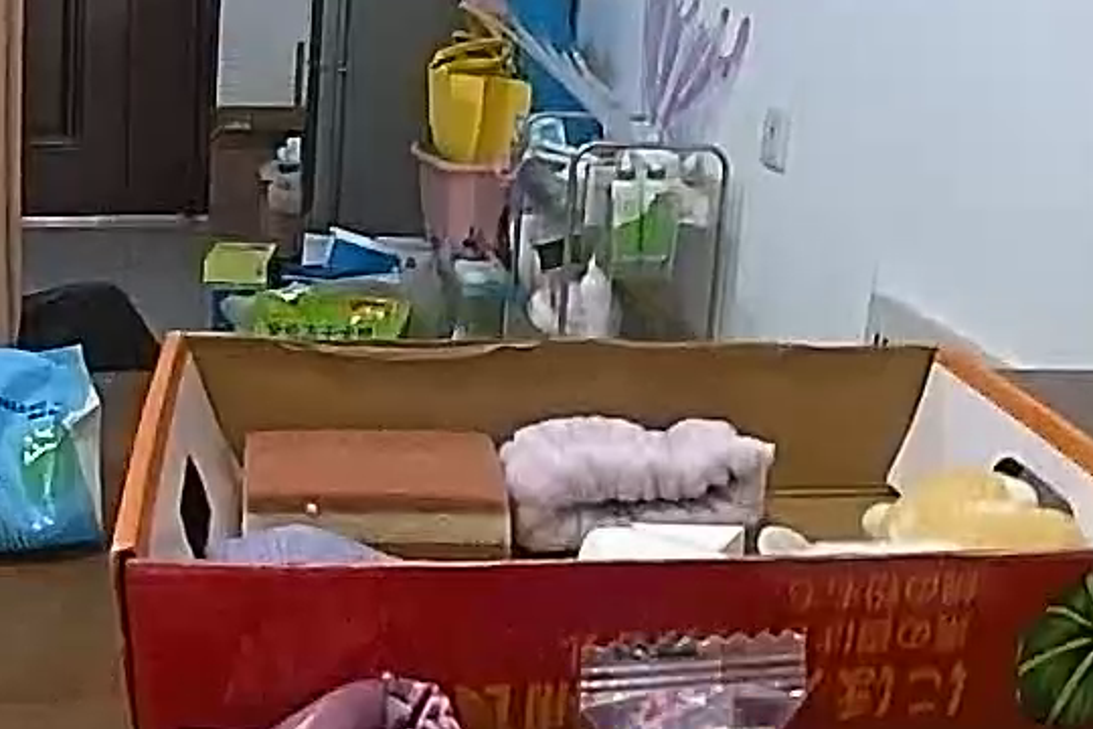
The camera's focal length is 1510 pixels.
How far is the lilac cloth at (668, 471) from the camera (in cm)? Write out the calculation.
True span ≈ 10.3 cm
Endpoints: (504, 492), (774, 459)
Span in pixels = √((774 - 504)² + (492 - 459)²) = 272 px
Distance = focal length × true span / span in pixels = 1510 × 10.3 / 272 = 57.2 cm
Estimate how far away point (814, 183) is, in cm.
200.8
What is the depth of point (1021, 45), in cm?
149.8
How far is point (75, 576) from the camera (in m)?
0.508
